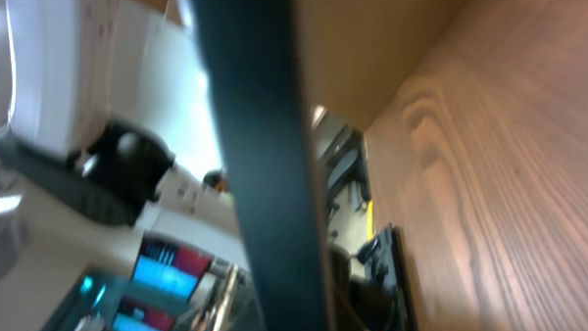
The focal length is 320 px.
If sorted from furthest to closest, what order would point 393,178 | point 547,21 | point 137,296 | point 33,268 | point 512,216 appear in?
point 33,268 → point 137,296 → point 393,178 → point 547,21 → point 512,216

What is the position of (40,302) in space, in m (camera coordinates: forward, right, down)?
(2.763, -2.211, 1.195)

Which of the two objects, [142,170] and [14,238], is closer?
[142,170]

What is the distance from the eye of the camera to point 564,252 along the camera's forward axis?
27.9cm

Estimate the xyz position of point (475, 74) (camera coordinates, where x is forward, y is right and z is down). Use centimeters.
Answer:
(51.9, 30.0, -15.0)

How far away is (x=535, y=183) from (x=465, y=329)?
0.572ft

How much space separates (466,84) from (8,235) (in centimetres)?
368.6

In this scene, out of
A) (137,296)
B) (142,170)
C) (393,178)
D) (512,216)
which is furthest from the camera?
(137,296)

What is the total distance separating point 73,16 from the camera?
21.2cm

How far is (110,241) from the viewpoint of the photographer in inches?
123.03

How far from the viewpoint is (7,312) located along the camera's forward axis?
261.6 cm

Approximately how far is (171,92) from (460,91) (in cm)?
213.5

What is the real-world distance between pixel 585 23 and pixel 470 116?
16.2 cm

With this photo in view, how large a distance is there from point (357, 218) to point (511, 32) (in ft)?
5.477

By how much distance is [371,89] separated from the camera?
786mm

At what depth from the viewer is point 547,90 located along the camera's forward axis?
37.4 centimetres

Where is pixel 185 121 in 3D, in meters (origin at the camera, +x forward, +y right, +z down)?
(2.383, -0.807, -0.325)

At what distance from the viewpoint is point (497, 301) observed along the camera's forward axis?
316 mm

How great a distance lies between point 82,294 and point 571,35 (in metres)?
3.693

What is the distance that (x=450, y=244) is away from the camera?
40.9 cm

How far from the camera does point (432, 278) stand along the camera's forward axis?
41.0 centimetres

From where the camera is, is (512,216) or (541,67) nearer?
(512,216)

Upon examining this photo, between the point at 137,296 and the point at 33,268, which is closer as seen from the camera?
the point at 137,296
